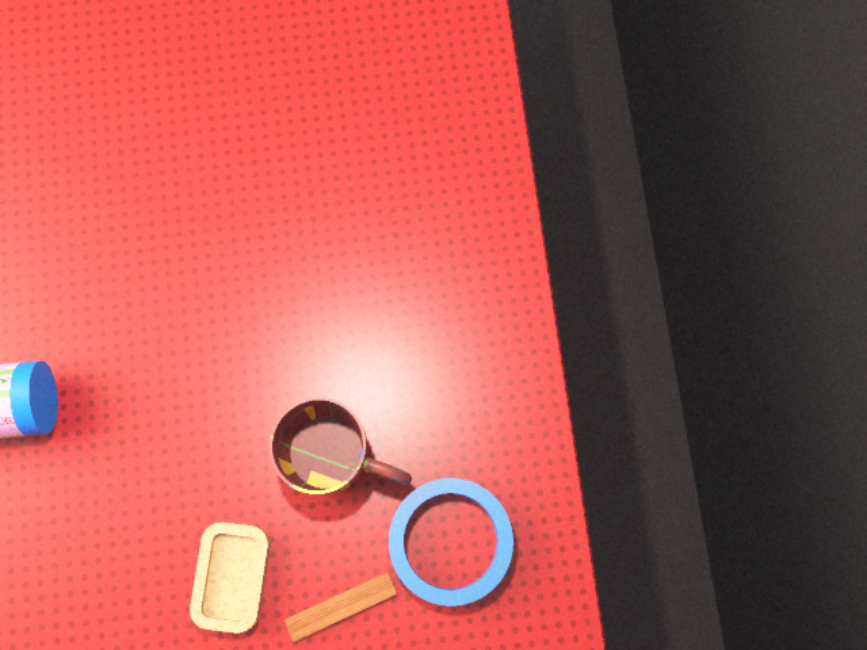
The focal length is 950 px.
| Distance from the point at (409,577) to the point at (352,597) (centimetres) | 5 |
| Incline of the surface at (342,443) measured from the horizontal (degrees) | 0 |
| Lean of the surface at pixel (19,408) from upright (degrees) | 66 |
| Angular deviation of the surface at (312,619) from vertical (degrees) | 90 |
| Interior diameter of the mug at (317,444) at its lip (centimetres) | 7 |
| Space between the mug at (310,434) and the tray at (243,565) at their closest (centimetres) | 5 |
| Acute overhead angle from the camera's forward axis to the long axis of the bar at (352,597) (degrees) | 64 |
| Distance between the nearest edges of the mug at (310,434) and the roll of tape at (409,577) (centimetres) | 1 |
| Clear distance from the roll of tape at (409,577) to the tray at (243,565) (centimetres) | 10 |
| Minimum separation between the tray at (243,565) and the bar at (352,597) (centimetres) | 2 |
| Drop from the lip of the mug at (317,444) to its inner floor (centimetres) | 6 |
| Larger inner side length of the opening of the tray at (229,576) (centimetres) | 7 |
